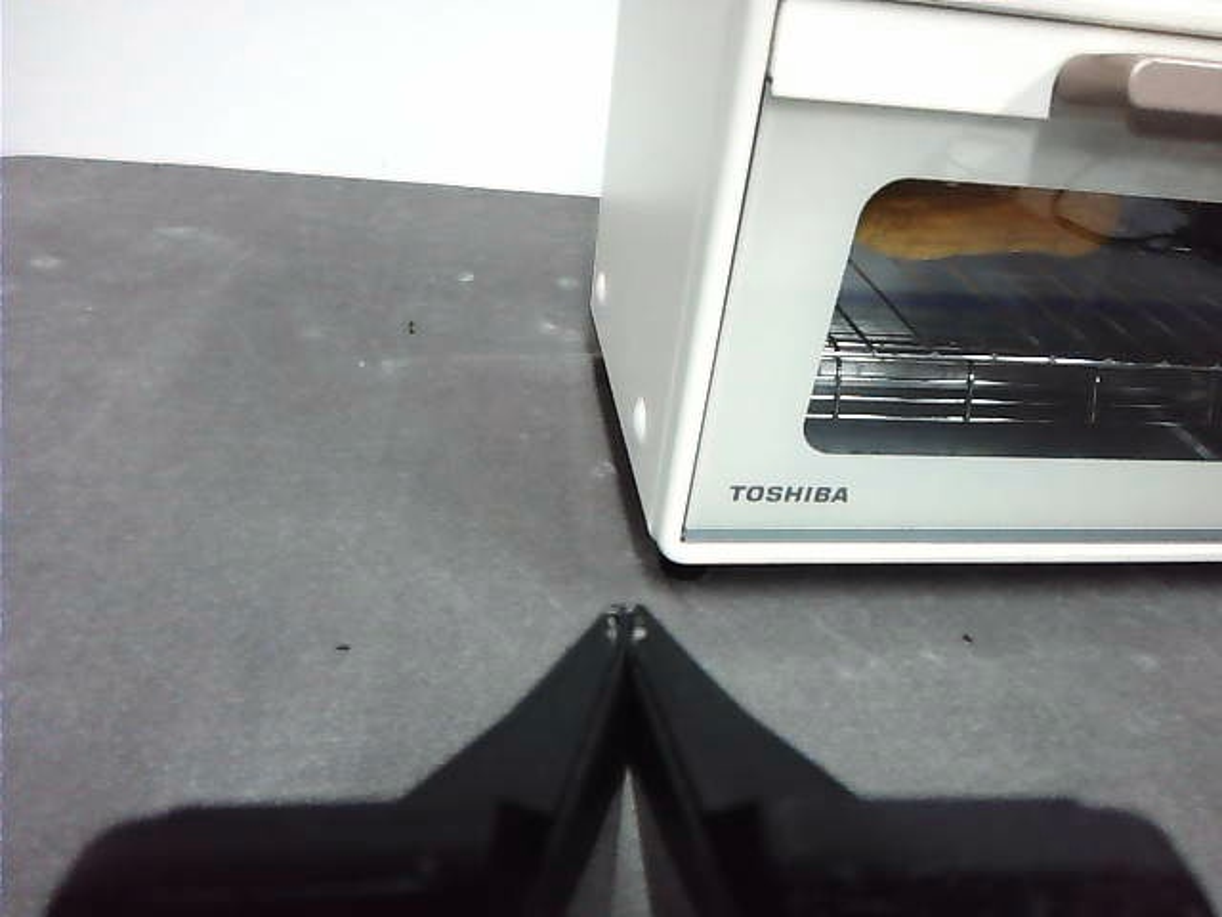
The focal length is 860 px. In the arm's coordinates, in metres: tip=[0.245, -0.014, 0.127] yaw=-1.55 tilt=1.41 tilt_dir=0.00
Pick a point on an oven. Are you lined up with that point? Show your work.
Oven: at (697, 287)
Spot straight below the gripper: below the picture
Error right in the picture ~ 0.019 m
Error up in the picture ~ 0.141 m
Picture right, in the arm's axes = (cos(yaw), sin(yaw)) = (cos(-1.55), sin(-1.55)) = (0.021, -1.000)
Picture up, in the arm's axes = (-sin(yaw), cos(yaw)) = (1.000, 0.021)
Move = error right * picture right + error up * picture up = 0.019 * (0.021, -1.000) + 0.141 * (1.000, 0.021) = (0.141, -0.016) m
Goal = tip + move = (0.245, -0.014) + (0.141, -0.016) = (0.386, -0.030) m
Length of the move = sqrt(0.141**2 + (-0.016)**2) = 0.142 m
Lined up (within 0.02 m)? 0.142 >= 0.02, so no
